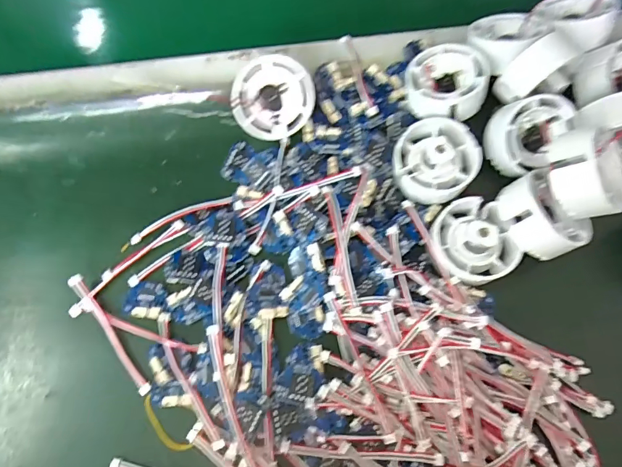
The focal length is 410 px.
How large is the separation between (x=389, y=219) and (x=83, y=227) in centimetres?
21.8

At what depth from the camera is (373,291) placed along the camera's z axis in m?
0.259

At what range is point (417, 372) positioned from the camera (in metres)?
0.234

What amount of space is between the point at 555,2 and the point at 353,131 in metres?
0.194

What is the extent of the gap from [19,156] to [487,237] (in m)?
0.338

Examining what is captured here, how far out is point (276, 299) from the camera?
0.877ft

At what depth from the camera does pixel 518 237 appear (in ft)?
0.834

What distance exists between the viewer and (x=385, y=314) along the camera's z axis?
242 millimetres

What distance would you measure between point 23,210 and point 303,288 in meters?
0.214

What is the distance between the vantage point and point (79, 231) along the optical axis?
0.296 meters

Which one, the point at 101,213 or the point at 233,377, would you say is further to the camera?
the point at 101,213

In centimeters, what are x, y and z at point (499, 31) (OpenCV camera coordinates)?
(14.3, -15.3, 31.1)

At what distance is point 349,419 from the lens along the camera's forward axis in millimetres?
242

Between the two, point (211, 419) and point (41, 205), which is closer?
point (211, 419)

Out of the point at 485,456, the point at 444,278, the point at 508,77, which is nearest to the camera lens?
the point at 485,456

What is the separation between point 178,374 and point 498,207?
22.5 cm

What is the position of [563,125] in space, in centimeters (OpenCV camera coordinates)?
(16.9, -7.2, 27.5)

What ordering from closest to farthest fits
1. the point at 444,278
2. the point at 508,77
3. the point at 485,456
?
the point at 485,456 → the point at 444,278 → the point at 508,77

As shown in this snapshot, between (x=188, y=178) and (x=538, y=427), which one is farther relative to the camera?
(x=188, y=178)

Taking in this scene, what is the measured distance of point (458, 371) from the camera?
0.765 ft

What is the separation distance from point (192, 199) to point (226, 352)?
0.376 feet

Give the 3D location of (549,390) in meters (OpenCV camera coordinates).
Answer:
(0.139, 0.092, 0.240)

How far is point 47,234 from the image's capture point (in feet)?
0.967
